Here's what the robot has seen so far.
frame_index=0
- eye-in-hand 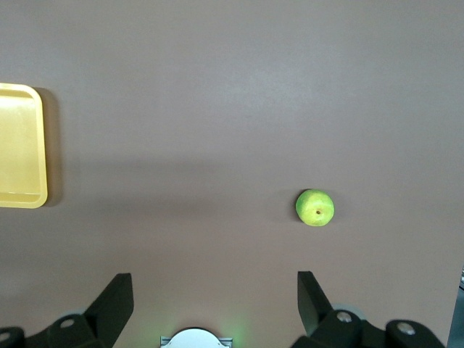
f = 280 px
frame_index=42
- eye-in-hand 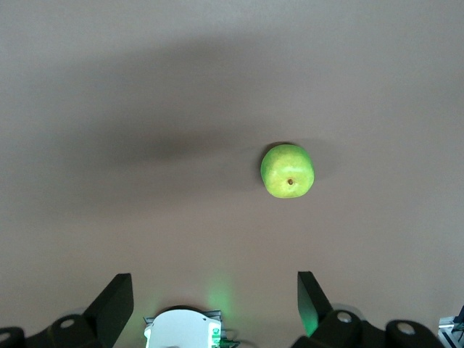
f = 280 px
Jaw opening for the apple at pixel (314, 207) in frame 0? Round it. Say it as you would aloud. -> Three inches.
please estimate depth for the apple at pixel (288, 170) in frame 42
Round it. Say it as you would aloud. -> Sixteen inches.
